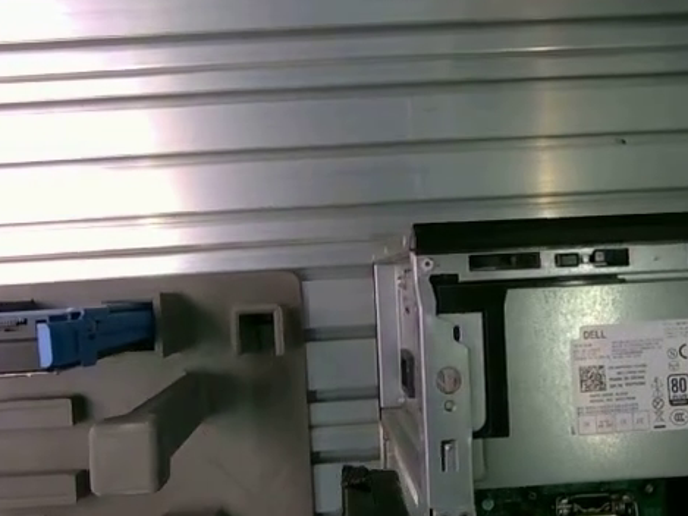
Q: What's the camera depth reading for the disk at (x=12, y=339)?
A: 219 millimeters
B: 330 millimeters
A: A
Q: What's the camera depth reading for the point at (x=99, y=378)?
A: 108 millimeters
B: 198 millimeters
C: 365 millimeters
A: C
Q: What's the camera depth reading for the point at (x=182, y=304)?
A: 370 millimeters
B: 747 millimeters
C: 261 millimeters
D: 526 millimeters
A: A
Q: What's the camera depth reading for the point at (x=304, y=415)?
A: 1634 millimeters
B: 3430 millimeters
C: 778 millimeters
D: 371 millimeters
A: D
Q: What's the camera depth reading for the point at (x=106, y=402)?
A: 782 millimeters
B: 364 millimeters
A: B
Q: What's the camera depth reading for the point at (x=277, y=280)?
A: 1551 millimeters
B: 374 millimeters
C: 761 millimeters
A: B
